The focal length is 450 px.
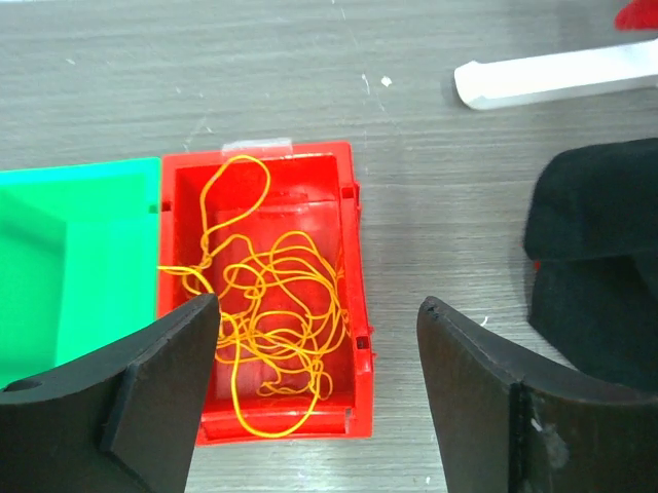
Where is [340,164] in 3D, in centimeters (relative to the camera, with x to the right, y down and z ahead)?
(0.7, -5.0, 27.3)

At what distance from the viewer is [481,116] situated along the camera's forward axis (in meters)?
0.36

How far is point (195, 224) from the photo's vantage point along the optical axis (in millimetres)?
290

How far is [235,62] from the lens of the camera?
0.39 m

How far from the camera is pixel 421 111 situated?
365 mm

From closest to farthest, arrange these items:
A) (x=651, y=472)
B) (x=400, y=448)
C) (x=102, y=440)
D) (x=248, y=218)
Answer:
(x=651, y=472)
(x=102, y=440)
(x=400, y=448)
(x=248, y=218)

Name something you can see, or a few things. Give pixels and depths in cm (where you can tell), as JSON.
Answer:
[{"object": "orange-yellow cable", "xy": [279, 312]}, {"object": "red bin", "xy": [284, 426], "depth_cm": 26.5}]

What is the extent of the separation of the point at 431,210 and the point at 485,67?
0.12 meters

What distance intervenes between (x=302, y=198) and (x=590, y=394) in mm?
275

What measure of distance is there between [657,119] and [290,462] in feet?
1.25

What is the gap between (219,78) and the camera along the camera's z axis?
384mm

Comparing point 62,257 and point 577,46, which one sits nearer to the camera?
point 62,257

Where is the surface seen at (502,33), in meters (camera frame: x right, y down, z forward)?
(0.147, -0.181, 0.380)

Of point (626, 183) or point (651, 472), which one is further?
point (626, 183)

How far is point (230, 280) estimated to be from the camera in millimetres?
328

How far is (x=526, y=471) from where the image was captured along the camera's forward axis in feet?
0.23

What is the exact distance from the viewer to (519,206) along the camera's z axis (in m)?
0.34

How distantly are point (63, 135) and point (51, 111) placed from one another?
0.03 meters
